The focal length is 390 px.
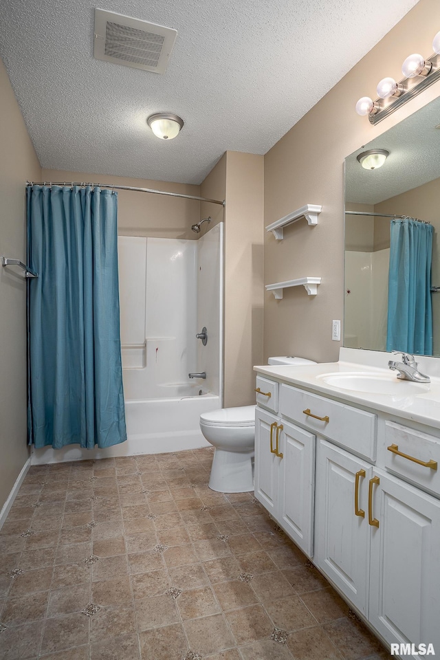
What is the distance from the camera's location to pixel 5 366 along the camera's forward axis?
2.12 meters

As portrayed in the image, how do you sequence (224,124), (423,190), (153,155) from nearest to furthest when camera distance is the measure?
(423,190)
(224,124)
(153,155)

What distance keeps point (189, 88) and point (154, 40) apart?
44cm

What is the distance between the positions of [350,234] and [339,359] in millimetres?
669

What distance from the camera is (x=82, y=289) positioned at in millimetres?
2795

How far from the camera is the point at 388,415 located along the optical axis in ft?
3.69

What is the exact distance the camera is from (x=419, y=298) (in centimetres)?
162

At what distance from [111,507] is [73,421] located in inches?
32.8

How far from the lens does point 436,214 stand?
154cm

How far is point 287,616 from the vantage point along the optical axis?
1395mm

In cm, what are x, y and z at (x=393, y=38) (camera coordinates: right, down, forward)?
(79, -132, 178)

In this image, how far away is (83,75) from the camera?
7.06 feet

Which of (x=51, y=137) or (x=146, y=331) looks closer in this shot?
(x=51, y=137)

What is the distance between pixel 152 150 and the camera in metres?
3.17

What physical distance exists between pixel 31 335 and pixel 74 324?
0.29 meters

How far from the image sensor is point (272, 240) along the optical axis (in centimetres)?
307

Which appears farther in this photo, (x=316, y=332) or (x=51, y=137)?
(x=51, y=137)

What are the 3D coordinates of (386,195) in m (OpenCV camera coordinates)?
(0.77, -0.62, 1.81)

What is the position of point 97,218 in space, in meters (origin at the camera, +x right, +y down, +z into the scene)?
(-0.88, -0.80, 2.81)

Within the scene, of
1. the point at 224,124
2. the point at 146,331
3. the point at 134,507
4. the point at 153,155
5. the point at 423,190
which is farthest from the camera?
the point at 146,331

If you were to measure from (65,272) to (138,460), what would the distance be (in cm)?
148

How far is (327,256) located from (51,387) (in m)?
2.08

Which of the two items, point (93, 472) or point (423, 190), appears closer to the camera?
point (423, 190)
